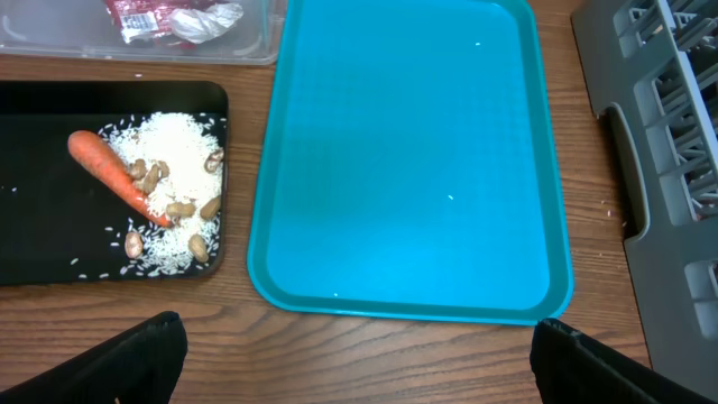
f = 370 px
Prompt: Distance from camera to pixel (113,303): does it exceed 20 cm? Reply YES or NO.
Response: YES

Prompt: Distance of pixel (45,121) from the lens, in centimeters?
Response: roughly 35.6 cm

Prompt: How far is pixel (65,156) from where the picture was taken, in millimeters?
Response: roughly 346 mm

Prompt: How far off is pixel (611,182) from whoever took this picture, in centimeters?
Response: roughly 40.0 cm

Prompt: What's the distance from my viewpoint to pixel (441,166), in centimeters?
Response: roughly 38.1 cm

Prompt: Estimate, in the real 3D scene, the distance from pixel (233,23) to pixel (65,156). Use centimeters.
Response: roughly 21.1 cm

